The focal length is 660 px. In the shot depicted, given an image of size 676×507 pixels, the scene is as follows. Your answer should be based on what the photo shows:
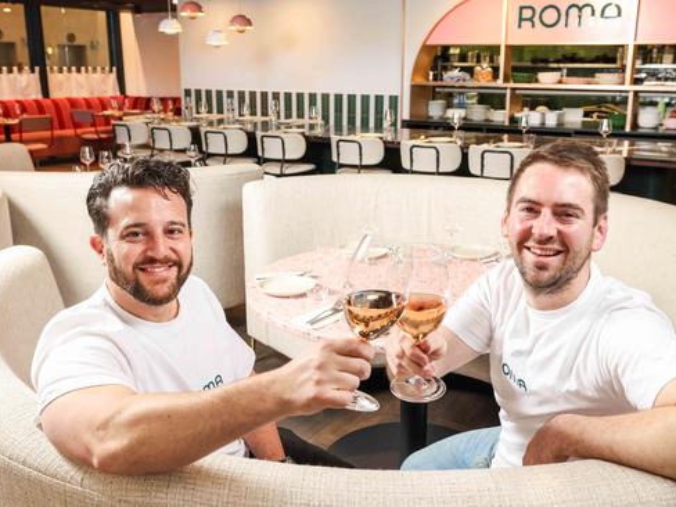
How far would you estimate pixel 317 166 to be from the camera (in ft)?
23.9

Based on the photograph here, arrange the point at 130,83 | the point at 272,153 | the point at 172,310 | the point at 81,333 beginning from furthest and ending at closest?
the point at 130,83
the point at 272,153
the point at 172,310
the point at 81,333

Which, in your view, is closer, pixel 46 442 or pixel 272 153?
pixel 46 442

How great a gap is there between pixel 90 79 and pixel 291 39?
16.2ft

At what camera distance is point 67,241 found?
377 cm

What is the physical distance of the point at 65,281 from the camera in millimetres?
3871

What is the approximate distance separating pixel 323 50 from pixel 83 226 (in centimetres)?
678

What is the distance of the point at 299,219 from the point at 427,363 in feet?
7.40

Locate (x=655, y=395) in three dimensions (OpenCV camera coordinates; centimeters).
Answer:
(52, 23, 106)

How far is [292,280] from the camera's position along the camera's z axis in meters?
2.31

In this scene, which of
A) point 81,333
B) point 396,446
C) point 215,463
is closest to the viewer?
point 215,463

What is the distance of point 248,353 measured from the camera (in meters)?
1.65

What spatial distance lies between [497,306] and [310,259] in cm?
110

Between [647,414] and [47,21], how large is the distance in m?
13.5

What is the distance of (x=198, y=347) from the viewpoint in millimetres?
1456

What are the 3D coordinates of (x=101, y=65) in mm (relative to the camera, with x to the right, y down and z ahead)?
(-4640, -3698, 13275)

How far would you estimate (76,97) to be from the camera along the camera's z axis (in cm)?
1253

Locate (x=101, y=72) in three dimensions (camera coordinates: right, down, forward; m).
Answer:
(-4.59, -3.52, 13.12)

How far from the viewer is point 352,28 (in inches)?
371

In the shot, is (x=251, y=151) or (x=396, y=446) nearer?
(x=396, y=446)

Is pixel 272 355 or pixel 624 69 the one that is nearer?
pixel 272 355

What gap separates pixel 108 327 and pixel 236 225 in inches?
113

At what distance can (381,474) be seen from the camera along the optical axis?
72cm
